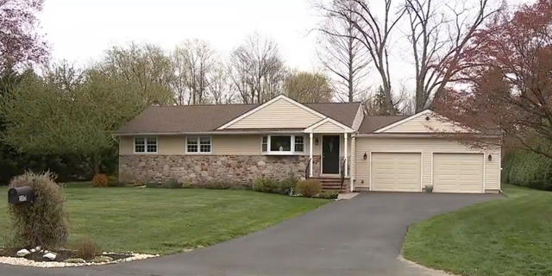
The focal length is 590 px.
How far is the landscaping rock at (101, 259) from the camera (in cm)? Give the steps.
Edges: (92, 260), (112, 259)
True size: about 34.3 cm
Size in the image = sqrt((112 - 92)^2 + (260 - 259)^2) = 20 px
Distance = focal length * true size / size in the image = 590 * 34.3 / 20 = 1011.9 cm
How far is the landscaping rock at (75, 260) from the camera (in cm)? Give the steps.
Edges: (63, 261), (85, 261)
True size: about 36.3 cm
Size in the image = 85 - 63 = 22 px
Distance = focal length * true size / size in the image = 590 * 36.3 / 22 = 973.5 cm
